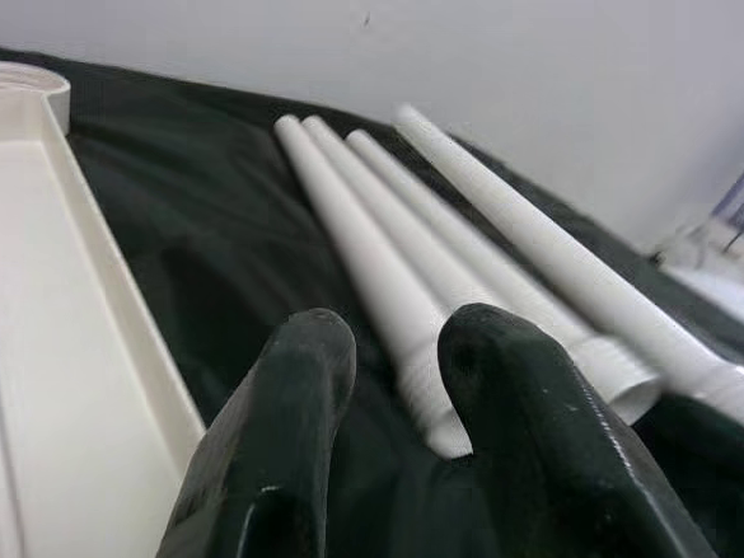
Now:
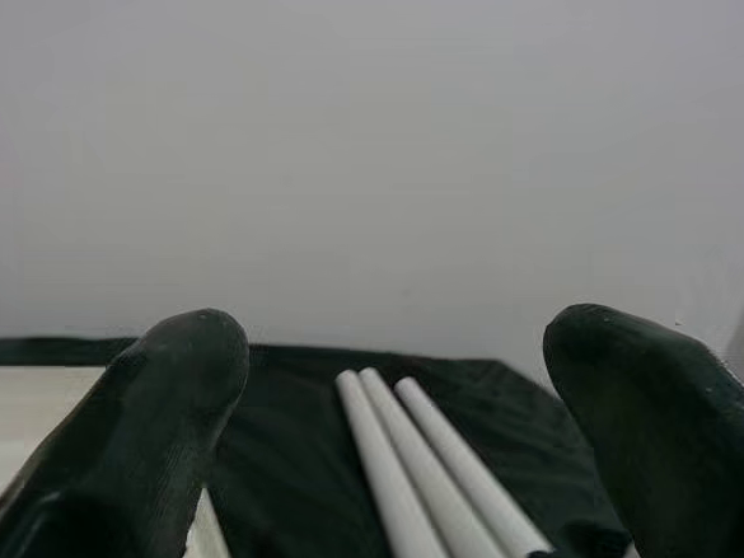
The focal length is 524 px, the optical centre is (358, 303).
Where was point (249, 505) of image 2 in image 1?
[159, 215]
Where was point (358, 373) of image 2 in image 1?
[301, 120]
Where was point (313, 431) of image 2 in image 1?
[241, 161]
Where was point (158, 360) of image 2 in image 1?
on the gripper
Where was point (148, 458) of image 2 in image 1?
on the gripper
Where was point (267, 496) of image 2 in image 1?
[182, 210]
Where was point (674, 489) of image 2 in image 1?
on the gripper
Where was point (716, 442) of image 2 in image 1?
on the gripper
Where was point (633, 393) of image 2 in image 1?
on the gripper
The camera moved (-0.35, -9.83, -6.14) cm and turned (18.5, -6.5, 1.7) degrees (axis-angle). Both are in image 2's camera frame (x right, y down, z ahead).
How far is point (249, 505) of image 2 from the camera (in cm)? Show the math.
Match in image 1: (159, 215)
Lens distortion: small
With the camera's turn undone = (159, 215) rotated by (-18.5, 6.5, -1.7) degrees = (225, 391)
Disparity in y = 391 - 505 = -114 px
Pixels from centre = 391 - 303 = 88 px
Depth = (focal length * move down - pixels from centre * move ahead) / disparity = (524 * (-9.83) - 88 * (-6.14)) / (-114) = (-5150.92 - (-540.32)) / (-114) = -4610.6 / (-114) = 40.4 cm
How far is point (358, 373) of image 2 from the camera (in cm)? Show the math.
Match in image 1: (301, 120)
Lens distortion: small
With the camera's turn undone = (301, 120) rotated by (-18.5, 6.5, -1.7) degrees = (360, 298)
Disparity in y = 298 - 373 = -75 px
Pixels from centre = 298 - 303 = -5 px
Depth = (focal length * move down - pixels from centre * move ahead) / disparity = (524 * (-9.83) - (-5) * (-6.14)) / (-75) = (-5150.92 - 30.7) / (-75) = -5181.62 / (-75) = 69.1 cm
